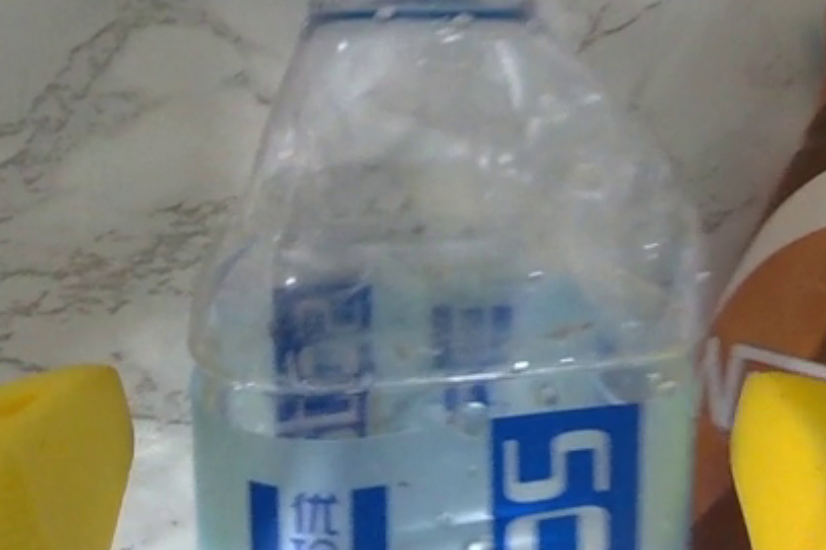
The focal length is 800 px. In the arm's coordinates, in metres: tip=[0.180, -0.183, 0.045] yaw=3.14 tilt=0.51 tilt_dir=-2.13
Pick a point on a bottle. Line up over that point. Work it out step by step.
Bottle: pixel (447, 323)
Where the gripper would land: (431, 410)
Error right in the picture: about -0.004 m
Error up in the picture: about 0.016 m
Picture right, in the arm's axes = (cos(yaw), sin(yaw)) = (cos(3.14), sin(3.14)) = (-1.000, 0.002)
Picture up, in the arm's axes = (-sin(yaw), cos(yaw)) = (-0.002, -1.000)
Move = error right * picture right + error up * picture up = -0.004 * (-1.000, 0.002) + 0.016 * (-0.002, -1.000) = (0.004, -0.016) m
Target = tip + move = (0.180, -0.183) + (0.004, -0.016) = (0.184, -0.199) m
Distance to move = sqrt(0.004^2 + (-0.016)^2) = 0.016 m
Already lined up (within 0.02 m)? 0.016 < 0.02, so yes
